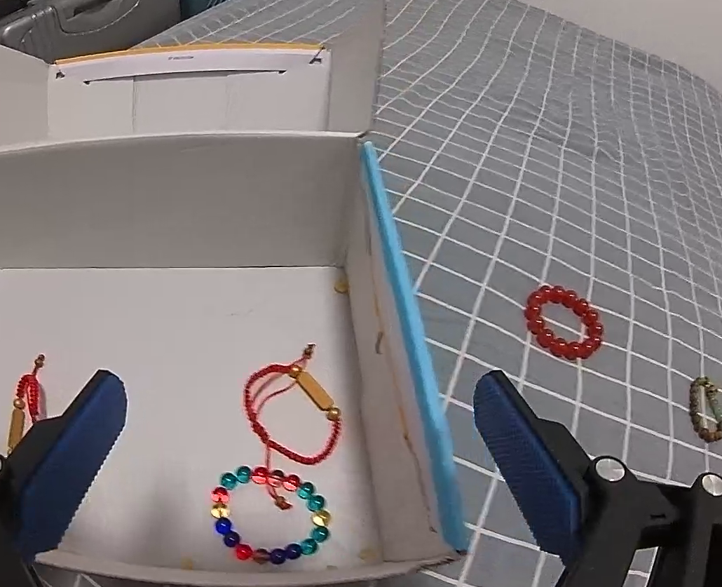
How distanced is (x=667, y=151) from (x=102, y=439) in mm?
879

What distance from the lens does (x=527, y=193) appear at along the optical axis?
1.497 feet

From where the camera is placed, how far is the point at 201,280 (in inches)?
12.47

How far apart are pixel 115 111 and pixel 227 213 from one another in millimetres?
267

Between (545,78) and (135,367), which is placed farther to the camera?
(545,78)

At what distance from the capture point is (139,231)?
283mm

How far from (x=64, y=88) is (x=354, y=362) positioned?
45.1 centimetres

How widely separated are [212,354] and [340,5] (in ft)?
2.797

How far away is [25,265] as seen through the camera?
287 mm

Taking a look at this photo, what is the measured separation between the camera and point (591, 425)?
0.915 feet

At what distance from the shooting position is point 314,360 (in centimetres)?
29.1

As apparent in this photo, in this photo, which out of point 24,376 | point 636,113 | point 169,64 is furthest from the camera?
point 636,113

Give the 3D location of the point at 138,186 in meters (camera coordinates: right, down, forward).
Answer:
(-0.147, -0.070, 0.254)

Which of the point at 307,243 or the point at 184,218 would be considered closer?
the point at 184,218

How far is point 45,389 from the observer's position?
0.238 meters

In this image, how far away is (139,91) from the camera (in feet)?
1.322

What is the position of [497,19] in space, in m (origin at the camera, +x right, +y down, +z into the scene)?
(0.338, -0.615, 0.821)

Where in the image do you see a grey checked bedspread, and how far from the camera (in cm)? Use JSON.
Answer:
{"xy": [572, 137], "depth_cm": 57.5}
